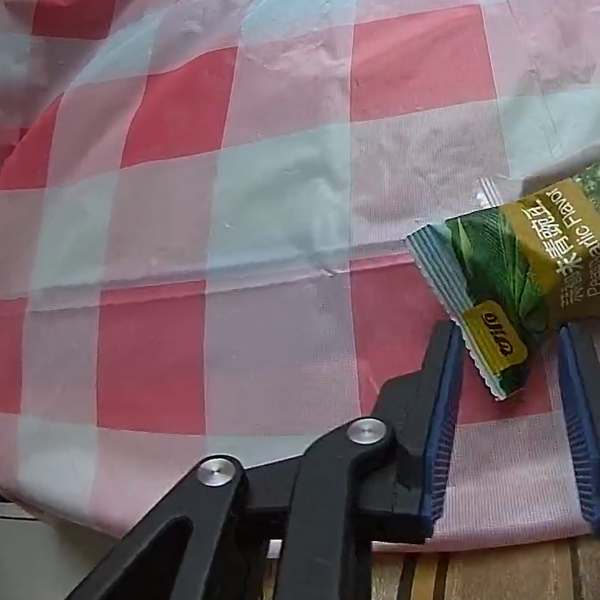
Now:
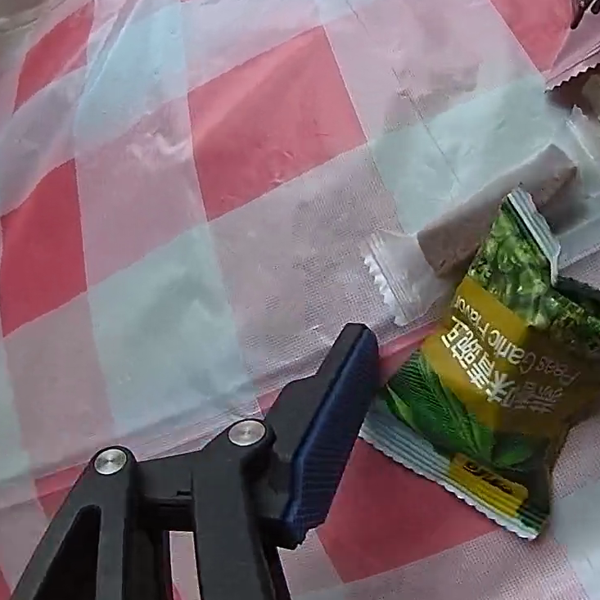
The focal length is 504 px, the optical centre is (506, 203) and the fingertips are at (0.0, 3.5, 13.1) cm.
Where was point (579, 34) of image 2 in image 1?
out of view
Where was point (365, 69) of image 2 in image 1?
[506, 47]
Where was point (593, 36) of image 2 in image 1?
out of view
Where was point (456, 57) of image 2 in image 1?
[580, 56]
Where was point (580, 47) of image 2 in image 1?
out of view
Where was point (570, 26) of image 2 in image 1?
out of view
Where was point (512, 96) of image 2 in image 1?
out of view
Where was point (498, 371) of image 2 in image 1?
[575, 254]
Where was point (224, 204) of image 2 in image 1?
[367, 113]
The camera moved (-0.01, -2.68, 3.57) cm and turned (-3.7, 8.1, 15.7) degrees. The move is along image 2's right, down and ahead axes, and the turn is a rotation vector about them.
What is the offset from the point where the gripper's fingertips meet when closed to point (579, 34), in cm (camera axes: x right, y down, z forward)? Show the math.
In image 1: out of view, so can't triangulate
Depth by eye ≈ 14.4 cm
Right of the camera ≈ 2.2 cm
Down from the camera ≈ -5.1 cm
From the fingertips = (right, down, depth) - fingertips = (2.2, -5.1, 14.4) - (0.0, 3.5, 13.1) = (2.2, -8.6, 1.3) cm
Between the fingers? no
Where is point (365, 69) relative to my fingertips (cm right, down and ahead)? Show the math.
In image 1: (506, 47)
Lens distortion: small
With the camera's turn undone = (506, 47) rotated by (3.7, -8.1, -15.7) degrees = (386, 24)
Disparity in y = 24 - 69 = -45 px
Pixels from centre = 24 - 203 = -179 px
Depth = (focal length · move down - pixels from centre · move ahead) / disparity = (504 · (-2.68) - (-179) · 3.57) / (-45) = (-1350.72 - (-639.03)) / (-45) = -711.69 / (-45) = 15.8 cm
Right of the camera ≈ -4.7 cm
Down from the camera ≈ -4.4 cm
From the fingertips = (right, down, depth) - fingertips = (-4.7, -4.4, 15.8) - (0.0, 3.5, 13.1) = (-4.7, -7.9, 2.7) cm
Between the fingers? no
